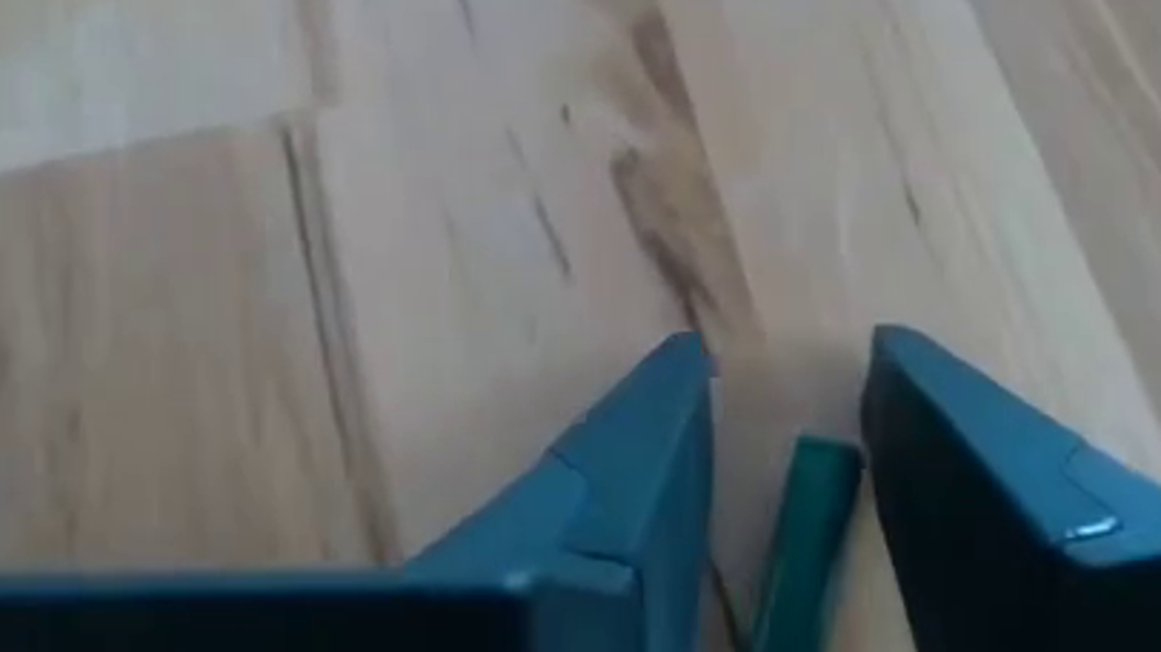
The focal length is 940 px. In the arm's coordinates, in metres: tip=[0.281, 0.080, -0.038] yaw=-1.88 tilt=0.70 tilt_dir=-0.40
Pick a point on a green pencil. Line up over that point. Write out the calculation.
Green pencil: at (799, 533)
Going straight down, the gripper lands at: (776, 369)
Gap right in the picture ≈ -0.002 m
Gap up in the picture ≈ -0.017 m
Picture right, in the arm's axes = (cos(yaw), sin(yaw)) = (cos(-1.88), sin(-1.88)) = (-0.304, -0.953)
Picture up, in the arm's axes = (-sin(yaw), cos(yaw)) = (0.953, -0.304)
Move = gap right · picture right + gap up · picture up = -0.002 · (-0.304, -0.953) + (-0.017) · (0.953, -0.304) = (-0.016, 0.007) m
New position = tip + move = (0.281, 0.080) + (-0.016, 0.007) = (0.265, 0.087) m
Length of the move = √((-0.016)² + 0.007²) = 0.017 m
Lined up before the move (within 0.02 m)? 0.017 < 0.02, so yes
